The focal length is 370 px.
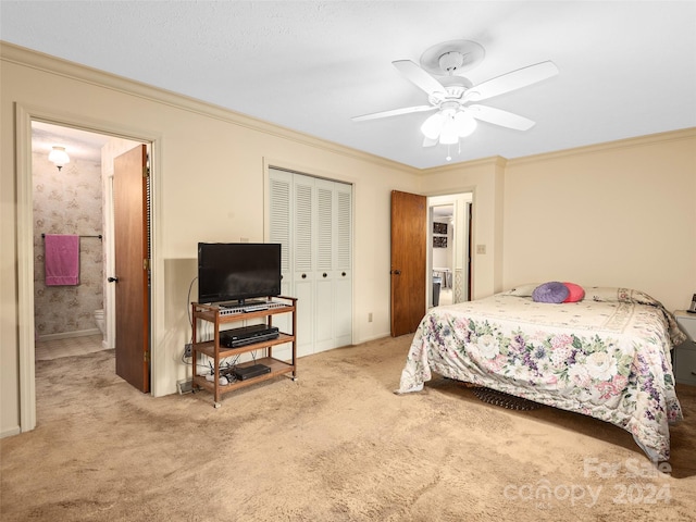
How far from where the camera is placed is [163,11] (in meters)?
1.93

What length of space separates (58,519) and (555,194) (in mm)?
5074

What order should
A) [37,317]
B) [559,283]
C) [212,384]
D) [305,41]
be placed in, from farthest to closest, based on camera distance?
[37,317]
[559,283]
[212,384]
[305,41]

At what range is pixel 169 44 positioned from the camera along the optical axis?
7.32 ft

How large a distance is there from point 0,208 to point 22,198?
4.9 inches

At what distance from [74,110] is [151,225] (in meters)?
0.91

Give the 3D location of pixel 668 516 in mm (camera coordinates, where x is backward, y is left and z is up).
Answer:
(-1647, -1418, -1129)

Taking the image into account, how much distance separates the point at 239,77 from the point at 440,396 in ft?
9.42

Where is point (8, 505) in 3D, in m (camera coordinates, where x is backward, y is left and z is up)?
(-1.70, 1.55, -1.11)

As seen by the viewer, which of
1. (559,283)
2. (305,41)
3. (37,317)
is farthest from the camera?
(37,317)

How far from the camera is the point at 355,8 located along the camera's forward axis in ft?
6.12

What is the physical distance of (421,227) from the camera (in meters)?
5.36

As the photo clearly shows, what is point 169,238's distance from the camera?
2986mm

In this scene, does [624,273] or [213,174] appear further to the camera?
[624,273]

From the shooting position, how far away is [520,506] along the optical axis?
1.72m

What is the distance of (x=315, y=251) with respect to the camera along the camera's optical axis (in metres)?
4.17

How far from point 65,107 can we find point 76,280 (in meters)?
3.32

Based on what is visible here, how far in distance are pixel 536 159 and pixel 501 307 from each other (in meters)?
2.29

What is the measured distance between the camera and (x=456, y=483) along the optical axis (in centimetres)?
188

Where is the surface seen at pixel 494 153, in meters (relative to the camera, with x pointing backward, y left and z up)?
(-4.56, -1.79, 1.31)

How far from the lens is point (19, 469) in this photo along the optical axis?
1.97 m

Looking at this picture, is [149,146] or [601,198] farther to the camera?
[601,198]

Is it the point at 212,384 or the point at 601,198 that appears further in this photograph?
the point at 601,198
